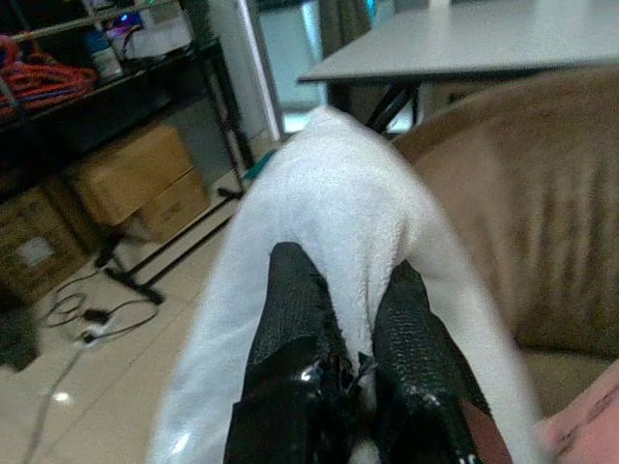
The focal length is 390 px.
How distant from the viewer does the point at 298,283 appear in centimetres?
6.7

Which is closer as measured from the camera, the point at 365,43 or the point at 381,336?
the point at 381,336

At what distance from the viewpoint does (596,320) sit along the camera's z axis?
1.664 ft

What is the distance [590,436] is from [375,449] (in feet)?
1.446

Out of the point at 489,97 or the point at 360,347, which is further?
the point at 489,97

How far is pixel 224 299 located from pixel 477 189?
1.485 feet

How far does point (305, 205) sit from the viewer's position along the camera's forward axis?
0.274 feet

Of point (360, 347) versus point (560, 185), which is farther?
point (560, 185)

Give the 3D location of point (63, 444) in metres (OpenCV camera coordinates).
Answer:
(-0.644, 0.563, 1.025)

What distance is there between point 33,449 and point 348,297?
1.342 meters

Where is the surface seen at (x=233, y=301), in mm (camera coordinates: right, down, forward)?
(-21, 20, 108)

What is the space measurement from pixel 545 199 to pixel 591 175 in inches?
2.24

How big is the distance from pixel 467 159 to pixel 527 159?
72mm

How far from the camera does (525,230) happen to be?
496 millimetres

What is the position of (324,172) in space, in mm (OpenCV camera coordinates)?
(3, -12, 87)

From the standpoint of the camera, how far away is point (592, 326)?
51.3 cm

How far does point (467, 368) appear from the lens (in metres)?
0.061

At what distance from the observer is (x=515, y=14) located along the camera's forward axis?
89.2 centimetres

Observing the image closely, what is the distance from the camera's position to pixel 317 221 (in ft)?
0.255

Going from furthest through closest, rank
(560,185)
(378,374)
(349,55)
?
1. (349,55)
2. (560,185)
3. (378,374)

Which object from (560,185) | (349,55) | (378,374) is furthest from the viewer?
(349,55)

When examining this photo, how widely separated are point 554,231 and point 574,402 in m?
0.196

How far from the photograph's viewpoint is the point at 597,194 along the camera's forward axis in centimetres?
47.4
